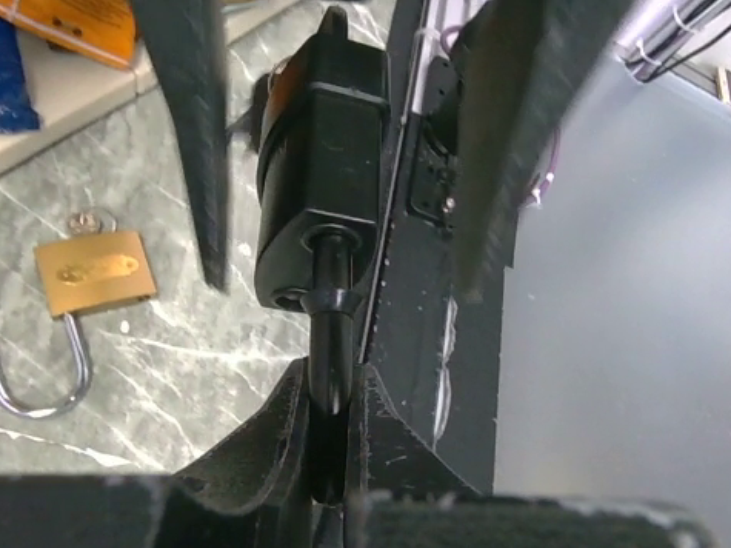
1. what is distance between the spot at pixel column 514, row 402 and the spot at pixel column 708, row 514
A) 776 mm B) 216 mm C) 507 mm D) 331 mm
B
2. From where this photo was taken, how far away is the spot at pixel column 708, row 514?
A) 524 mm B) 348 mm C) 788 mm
A
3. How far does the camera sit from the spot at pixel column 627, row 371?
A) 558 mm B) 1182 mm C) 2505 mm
A
